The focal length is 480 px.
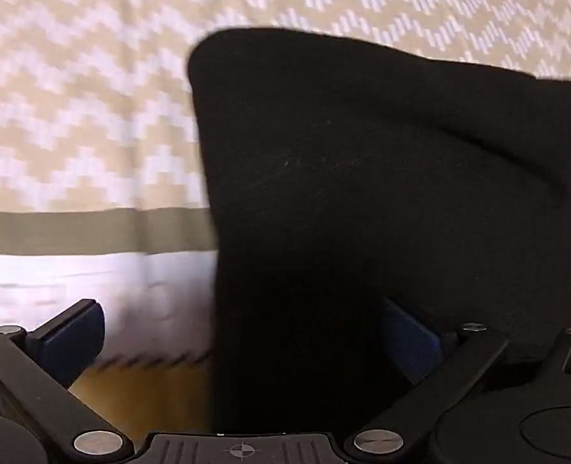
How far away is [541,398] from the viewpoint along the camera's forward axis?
0.225 feet

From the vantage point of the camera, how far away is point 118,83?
0.771 ft

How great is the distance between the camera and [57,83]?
0.732 feet

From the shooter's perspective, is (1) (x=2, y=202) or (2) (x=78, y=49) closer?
(1) (x=2, y=202)

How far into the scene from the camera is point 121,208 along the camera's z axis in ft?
0.696

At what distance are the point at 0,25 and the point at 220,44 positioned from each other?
0.134m

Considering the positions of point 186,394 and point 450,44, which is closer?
point 186,394

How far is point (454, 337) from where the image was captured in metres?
0.108

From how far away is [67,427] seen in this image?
6.5cm

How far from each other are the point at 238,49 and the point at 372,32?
11.6 centimetres

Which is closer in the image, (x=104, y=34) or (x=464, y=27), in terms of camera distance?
(x=104, y=34)

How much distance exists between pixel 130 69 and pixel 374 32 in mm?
175

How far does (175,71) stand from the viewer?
24.8 centimetres

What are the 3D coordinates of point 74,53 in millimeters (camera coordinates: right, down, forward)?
(-117, -98, 233)

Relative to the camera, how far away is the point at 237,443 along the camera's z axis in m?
0.066

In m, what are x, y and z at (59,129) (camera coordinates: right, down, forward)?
(-0.113, -0.050, 0.215)

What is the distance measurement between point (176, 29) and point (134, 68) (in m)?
0.040

